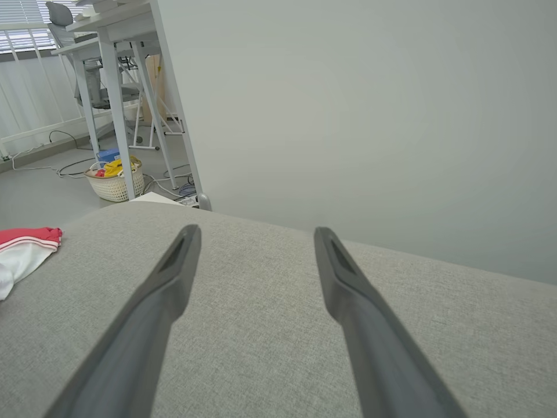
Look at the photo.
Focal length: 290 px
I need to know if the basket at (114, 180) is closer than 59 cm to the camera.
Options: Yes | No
No
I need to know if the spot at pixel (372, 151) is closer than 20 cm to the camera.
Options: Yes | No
No
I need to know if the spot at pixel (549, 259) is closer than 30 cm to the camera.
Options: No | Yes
No
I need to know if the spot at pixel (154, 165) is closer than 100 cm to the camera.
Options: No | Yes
No
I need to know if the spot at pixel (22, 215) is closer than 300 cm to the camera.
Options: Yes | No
Yes
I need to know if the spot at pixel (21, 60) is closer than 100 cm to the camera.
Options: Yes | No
No
